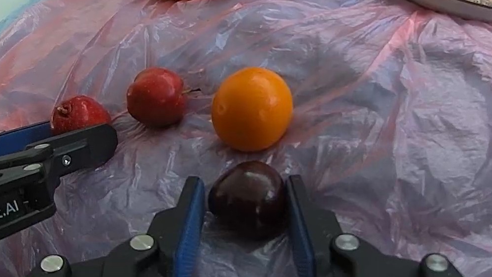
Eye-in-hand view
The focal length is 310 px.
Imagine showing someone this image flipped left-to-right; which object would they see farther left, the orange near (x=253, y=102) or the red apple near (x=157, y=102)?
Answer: the orange
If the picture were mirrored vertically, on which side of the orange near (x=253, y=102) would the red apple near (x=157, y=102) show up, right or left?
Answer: left
